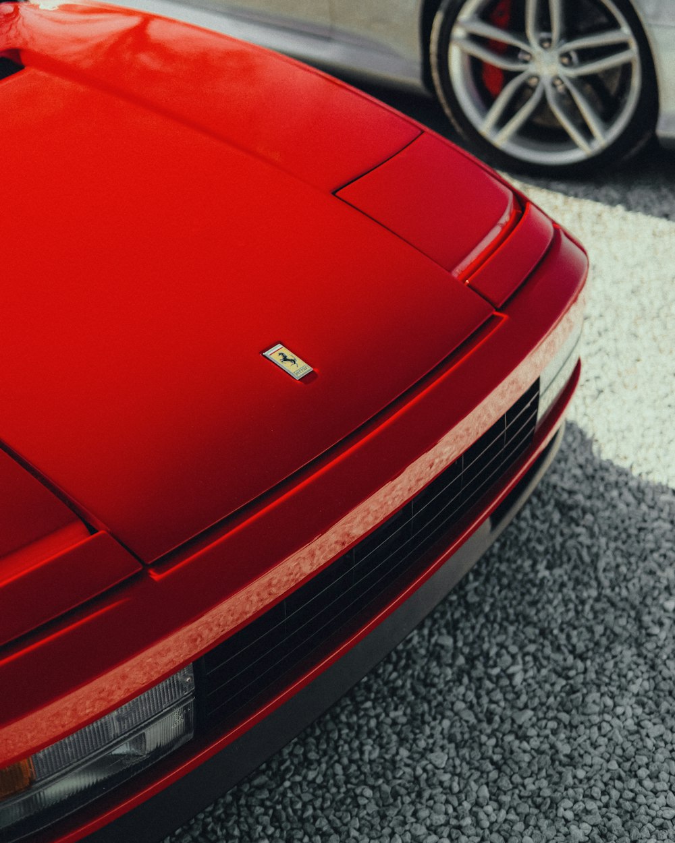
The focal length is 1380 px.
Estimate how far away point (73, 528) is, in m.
2.220
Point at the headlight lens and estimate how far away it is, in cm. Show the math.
Location: (559, 371)
Opposite edges: (536, 422), (581, 324)
Size in pixels = √((581 - 536)² + (422 - 324)²) = 108 px
Physical size ≈ 22.4 cm
Depth = focal length × physical size / size in pixels = 1380 × 22.4 / 108 = 286.2 cm
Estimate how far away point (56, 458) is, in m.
2.274
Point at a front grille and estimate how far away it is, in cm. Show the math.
Location: (360, 574)
Opposite edges: (205, 708), (536, 404)
Size in pixels = √((536 - 205)² + (708 - 404)²) = 449 px
Physical size ≈ 81.1 cm
Depth = focal length × physical size / size in pixels = 1380 × 81.1 / 449 = 249.3 cm
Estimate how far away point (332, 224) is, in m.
2.695
